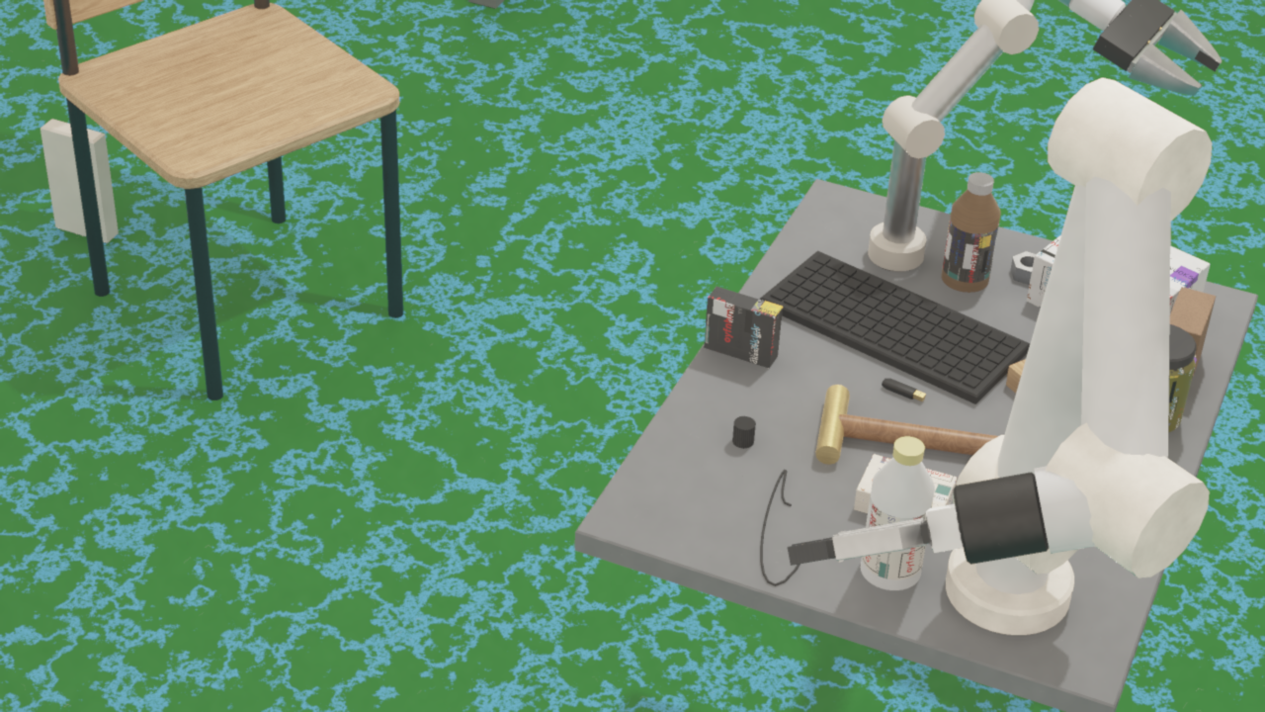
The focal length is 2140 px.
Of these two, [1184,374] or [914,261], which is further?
[914,261]

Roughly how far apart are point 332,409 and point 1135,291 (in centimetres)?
203.4

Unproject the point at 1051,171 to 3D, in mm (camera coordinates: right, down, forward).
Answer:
(846, -373, 4330)

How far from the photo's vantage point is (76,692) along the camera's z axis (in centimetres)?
312.2

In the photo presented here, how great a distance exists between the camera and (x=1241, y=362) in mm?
3851

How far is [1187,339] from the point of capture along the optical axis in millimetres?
2392

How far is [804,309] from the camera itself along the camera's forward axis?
2.568 m

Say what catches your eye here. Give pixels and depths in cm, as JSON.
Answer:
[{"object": "keyboard", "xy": [897, 326], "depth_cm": 254.7}]

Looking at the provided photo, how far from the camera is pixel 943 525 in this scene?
1853mm

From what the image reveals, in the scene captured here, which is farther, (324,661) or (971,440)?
(324,661)

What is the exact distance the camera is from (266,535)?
3400 millimetres

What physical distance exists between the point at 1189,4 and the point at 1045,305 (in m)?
3.128

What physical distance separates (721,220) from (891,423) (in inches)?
70.67

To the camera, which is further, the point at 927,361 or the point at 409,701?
the point at 409,701

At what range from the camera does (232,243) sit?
13.211 ft

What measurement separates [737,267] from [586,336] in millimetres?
361

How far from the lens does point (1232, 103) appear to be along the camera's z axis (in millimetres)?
4569

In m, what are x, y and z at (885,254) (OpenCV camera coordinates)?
(0.314, -0.125, 2.650)
